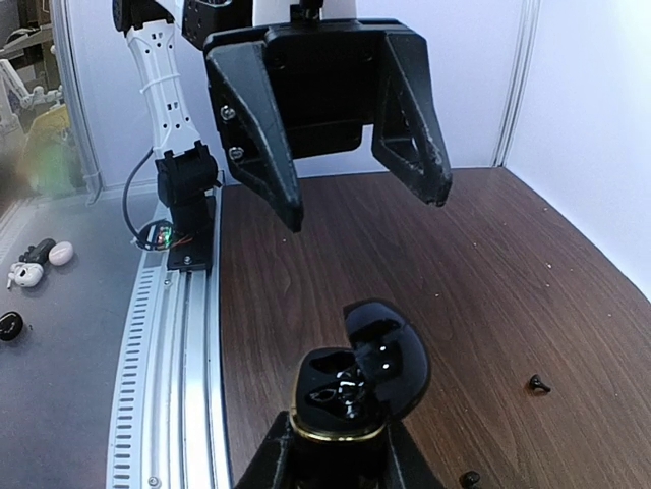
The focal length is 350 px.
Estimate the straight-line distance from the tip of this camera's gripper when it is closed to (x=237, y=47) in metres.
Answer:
0.139

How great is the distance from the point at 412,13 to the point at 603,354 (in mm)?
707

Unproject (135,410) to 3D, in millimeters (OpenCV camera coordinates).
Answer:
(-207, 179, 297)

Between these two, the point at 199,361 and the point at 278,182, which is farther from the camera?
the point at 199,361

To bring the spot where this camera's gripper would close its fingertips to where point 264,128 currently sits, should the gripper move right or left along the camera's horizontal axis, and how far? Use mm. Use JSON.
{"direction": "left", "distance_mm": 23}

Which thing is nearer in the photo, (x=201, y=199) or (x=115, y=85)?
(x=201, y=199)

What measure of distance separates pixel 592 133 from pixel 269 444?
0.790 meters

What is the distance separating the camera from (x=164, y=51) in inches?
14.87

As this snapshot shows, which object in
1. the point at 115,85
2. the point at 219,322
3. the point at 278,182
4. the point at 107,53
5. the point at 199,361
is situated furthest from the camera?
the point at 115,85

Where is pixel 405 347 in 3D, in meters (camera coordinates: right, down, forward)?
(0.017, 0.024, 0.076)

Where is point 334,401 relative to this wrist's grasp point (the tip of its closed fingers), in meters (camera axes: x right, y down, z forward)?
(-0.001, -0.018, -0.019)

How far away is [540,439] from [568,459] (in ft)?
0.142

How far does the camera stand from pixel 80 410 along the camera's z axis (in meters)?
0.283

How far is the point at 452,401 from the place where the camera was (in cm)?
32.9

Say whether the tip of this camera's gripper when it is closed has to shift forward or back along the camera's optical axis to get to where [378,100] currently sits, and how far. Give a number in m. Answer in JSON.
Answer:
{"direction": "forward", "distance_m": 0.063}

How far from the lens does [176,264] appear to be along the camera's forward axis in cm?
46.7

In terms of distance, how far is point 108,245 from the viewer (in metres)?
0.510

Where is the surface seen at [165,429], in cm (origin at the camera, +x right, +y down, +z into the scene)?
(-16.7, 18.9, 28.6)

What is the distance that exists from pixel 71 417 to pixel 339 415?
0.388 m

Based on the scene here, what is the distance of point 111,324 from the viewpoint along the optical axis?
0.384 m

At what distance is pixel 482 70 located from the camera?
27.88 inches

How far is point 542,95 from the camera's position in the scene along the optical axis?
67.1cm

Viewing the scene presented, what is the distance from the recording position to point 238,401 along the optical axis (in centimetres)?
32.3

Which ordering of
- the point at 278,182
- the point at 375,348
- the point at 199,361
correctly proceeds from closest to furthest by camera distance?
1. the point at 375,348
2. the point at 278,182
3. the point at 199,361

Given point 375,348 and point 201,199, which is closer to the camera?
point 375,348

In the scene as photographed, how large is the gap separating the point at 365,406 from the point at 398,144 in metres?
0.124

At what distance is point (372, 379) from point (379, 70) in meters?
0.130
